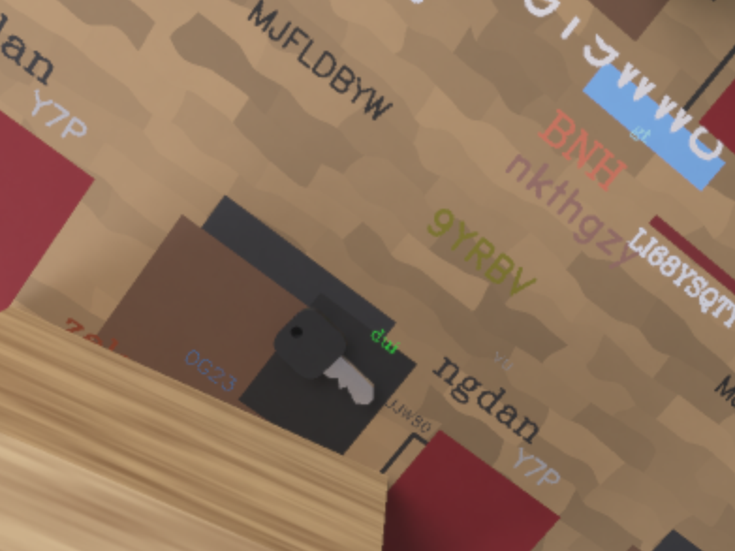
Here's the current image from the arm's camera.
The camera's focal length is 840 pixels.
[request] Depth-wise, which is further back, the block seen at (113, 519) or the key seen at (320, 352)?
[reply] key
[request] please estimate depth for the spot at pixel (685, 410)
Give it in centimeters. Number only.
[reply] 27.9
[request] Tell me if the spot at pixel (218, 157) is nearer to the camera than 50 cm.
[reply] Yep.
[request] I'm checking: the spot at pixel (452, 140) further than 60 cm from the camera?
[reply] Nope.
